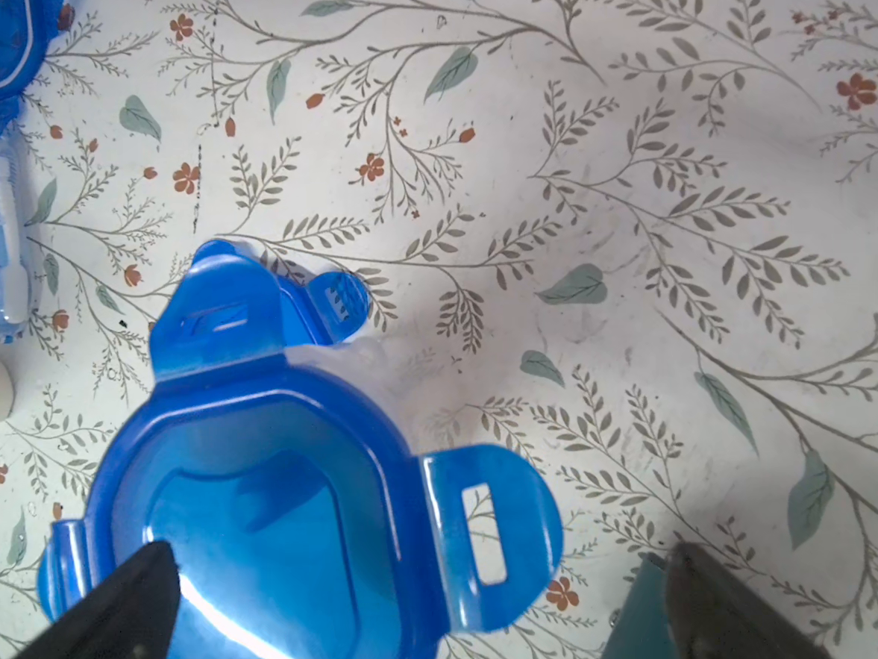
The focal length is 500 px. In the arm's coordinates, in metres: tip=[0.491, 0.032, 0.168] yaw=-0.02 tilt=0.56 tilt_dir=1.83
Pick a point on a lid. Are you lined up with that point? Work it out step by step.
Lid: at (256, 468)
Where the gripper would land: (431, 557)
Offset right in the picture ≈ -0.038 m
Offset up in the picture ≈ 0.015 m
Picture right, in the arm's axes = (cos(yaw), sin(yaw)) = (cos(-0.02), sin(-0.02)) = (1.000, -0.020)
Picture up, in the arm's axes = (-sin(yaw), cos(yaw)) = (0.020, 1.000)
Move = offset right × picture right + offset up × picture up = -0.038 × (1.000, -0.020) + 0.015 × (0.020, 1.000) = (-0.038, 0.016) m
New position = tip + move = (0.491, 0.032) + (-0.038, 0.016) = (0.453, 0.048) m
Length of the move = √((-0.038)² + 0.016²) = 0.041 m
Lined up (within 0.02 m)? 0.041 ≥ 0.02, so no
